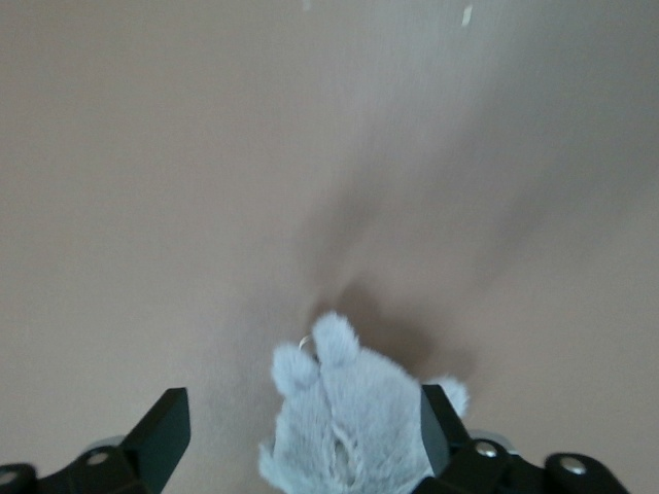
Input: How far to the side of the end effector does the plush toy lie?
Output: right: 1.8 cm
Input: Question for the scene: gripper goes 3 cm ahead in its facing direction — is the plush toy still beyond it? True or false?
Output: false
